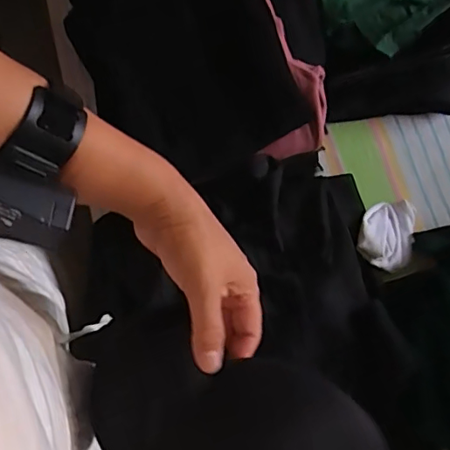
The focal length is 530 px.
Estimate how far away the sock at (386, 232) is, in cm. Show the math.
Edge pixels: (386, 202), (386, 271)
Real size ≈ 8.1 cm
Size in pixels = 271 − 202 = 69 px
Depth = focal length × real size ÷ size in pixels = 530 × 8.1 ÷ 69 = 62.2 cm
